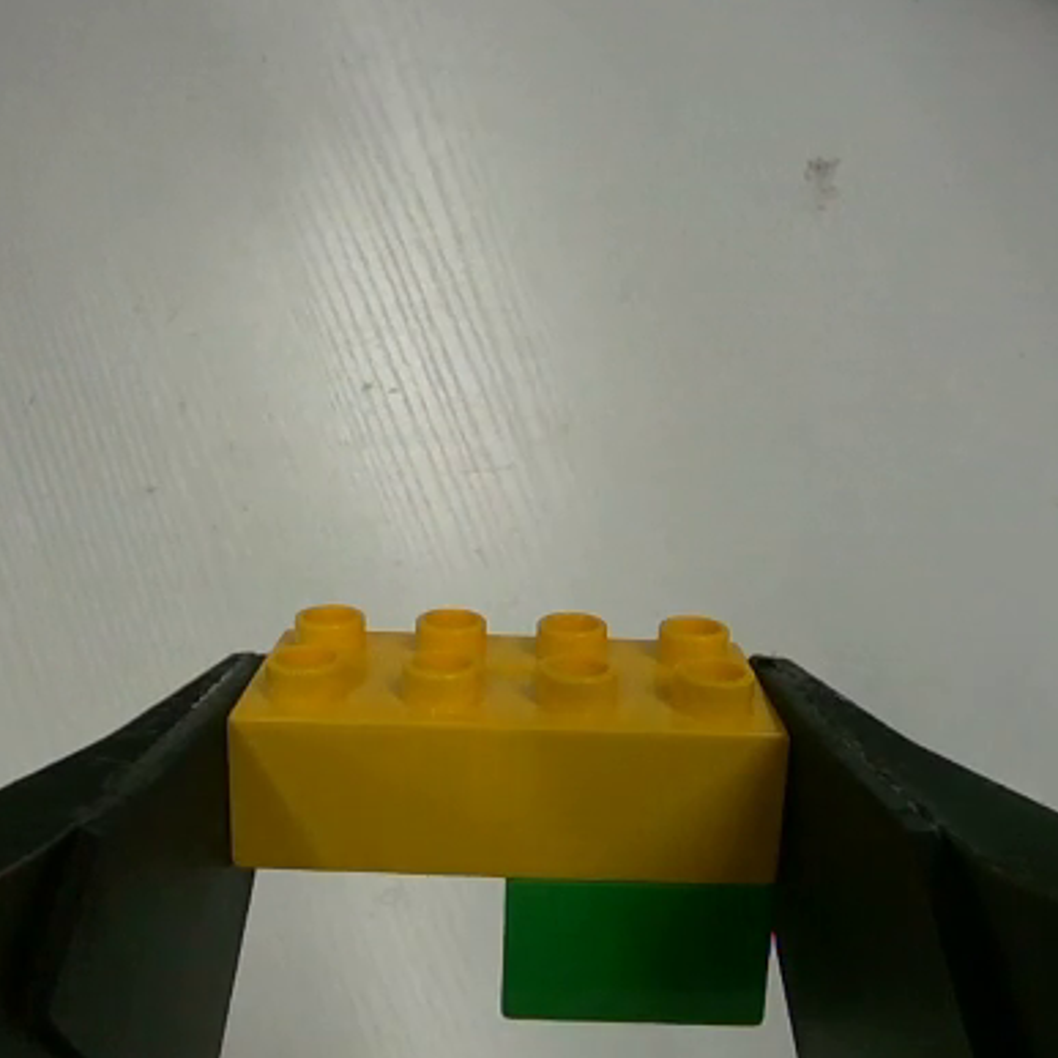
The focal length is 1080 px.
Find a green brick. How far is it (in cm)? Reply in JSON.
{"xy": [668, 955], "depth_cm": 12.5}
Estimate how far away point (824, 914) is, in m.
0.108
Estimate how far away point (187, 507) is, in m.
0.296
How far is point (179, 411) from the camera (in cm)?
30.0
